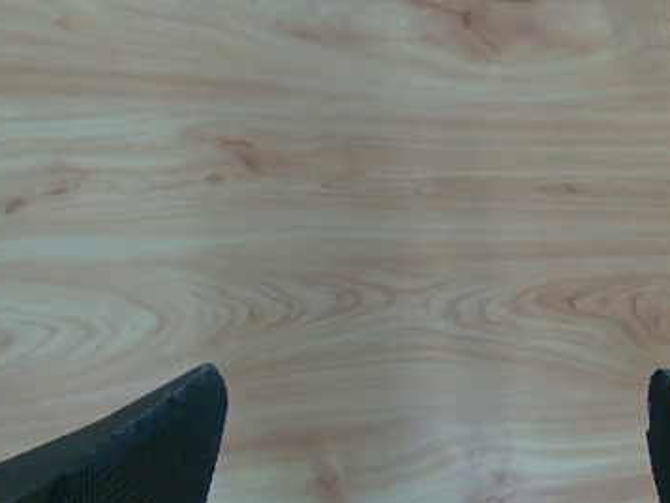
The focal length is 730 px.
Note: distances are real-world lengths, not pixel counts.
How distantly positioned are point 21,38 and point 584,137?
0.312 m

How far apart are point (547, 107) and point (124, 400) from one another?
28.7cm

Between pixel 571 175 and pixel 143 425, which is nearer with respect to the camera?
pixel 143 425

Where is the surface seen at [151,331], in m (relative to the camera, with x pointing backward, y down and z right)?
(-0.377, 0.040, -0.090)

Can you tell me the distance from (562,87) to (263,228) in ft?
0.659

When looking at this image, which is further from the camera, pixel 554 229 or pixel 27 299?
pixel 554 229

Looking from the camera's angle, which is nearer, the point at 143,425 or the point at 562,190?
the point at 143,425

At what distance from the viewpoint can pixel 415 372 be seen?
0.390 meters

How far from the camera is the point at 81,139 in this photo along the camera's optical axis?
15.46 inches

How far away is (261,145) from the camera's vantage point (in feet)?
1.330

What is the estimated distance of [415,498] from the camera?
375 mm

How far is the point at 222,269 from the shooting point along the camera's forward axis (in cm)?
38.8

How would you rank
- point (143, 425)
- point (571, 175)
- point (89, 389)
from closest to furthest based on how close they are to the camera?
1. point (143, 425)
2. point (89, 389)
3. point (571, 175)

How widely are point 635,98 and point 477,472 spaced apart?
251 mm

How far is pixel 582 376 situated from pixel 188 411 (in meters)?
0.321

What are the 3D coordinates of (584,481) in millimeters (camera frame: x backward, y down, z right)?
(-388, 128, 139)

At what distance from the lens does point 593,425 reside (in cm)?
39.6

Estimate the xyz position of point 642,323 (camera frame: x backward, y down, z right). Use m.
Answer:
(-0.414, 0.043, 0.183)

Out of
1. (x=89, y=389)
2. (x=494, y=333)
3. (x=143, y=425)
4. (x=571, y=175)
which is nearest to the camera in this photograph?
(x=143, y=425)

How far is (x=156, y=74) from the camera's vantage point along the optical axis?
15.97 inches

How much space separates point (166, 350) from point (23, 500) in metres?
0.296

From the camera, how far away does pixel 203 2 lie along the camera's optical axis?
0.418m

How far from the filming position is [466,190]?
416 millimetres
